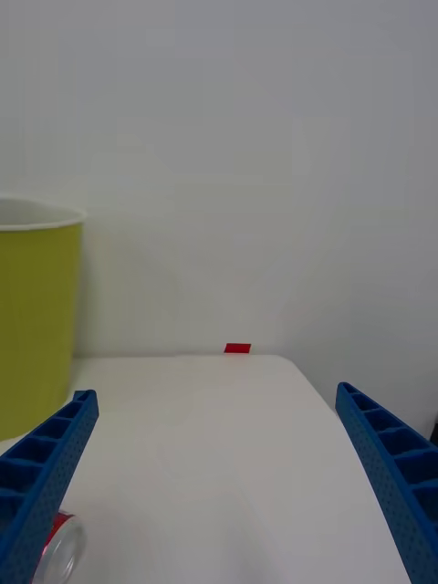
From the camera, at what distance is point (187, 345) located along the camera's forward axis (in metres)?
0.584

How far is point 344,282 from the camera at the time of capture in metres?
0.597

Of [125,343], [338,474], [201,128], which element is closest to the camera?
[338,474]

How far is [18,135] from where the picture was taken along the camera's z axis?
0.408 metres

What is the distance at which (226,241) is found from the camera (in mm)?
527

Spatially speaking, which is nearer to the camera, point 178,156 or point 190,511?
point 190,511

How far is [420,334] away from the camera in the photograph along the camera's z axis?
65.3 cm

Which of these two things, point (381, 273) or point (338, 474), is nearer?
point (338, 474)

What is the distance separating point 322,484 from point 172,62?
503 mm

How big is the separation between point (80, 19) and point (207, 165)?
207mm

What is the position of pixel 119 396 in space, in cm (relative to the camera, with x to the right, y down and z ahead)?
(-12.7, 13.5, 46.5)

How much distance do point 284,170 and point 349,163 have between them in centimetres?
10.2

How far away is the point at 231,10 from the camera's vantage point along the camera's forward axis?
0.417m

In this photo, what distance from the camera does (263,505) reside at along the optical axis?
33.9cm

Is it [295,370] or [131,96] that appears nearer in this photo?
[131,96]

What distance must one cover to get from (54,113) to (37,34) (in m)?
0.076

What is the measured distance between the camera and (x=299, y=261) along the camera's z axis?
1.857 ft

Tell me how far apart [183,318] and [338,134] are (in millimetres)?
350

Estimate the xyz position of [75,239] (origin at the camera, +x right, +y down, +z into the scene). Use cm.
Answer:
(-14.4, -5.4, 36.1)

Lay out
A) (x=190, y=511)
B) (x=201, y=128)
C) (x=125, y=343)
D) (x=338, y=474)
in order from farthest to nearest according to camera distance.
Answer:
(x=125, y=343) > (x=201, y=128) > (x=338, y=474) > (x=190, y=511)

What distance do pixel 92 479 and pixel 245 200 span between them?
0.387 meters

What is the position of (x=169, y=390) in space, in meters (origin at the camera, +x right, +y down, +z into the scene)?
(-0.066, 0.134, 0.491)

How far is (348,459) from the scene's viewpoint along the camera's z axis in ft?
1.339
